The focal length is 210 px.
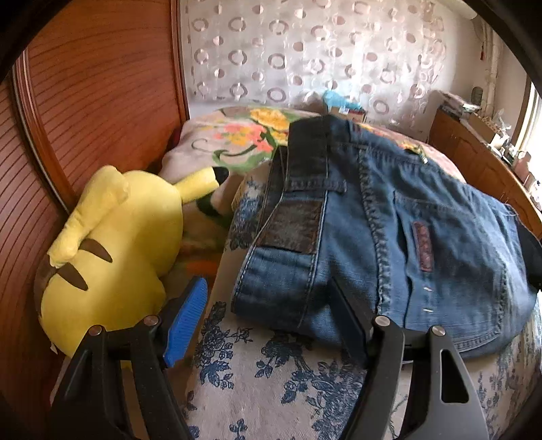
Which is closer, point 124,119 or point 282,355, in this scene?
point 282,355

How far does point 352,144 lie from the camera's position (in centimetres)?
19.7

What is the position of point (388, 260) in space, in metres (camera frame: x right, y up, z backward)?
(0.092, -0.025, -0.137)

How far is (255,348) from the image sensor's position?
0.117 m

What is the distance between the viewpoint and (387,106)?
53.55 inches

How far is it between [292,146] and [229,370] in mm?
218

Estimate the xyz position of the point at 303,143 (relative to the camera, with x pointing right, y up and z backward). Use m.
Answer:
(0.041, 0.092, -0.214)

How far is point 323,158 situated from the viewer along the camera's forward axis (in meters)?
0.201

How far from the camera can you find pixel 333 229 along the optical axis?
156 millimetres

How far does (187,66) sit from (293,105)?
0.967 meters

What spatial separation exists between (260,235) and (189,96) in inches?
74.05

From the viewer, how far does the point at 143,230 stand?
28.5 cm

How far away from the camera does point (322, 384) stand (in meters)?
0.102

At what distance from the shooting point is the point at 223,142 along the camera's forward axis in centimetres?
64.4

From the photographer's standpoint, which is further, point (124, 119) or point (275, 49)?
point (275, 49)

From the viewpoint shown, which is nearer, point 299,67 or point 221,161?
point 221,161

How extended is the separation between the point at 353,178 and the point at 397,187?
5.6 cm

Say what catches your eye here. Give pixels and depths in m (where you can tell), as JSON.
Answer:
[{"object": "yellow plush toy", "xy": [112, 244], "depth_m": 0.236}, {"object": "wooden headboard", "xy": [85, 85]}]
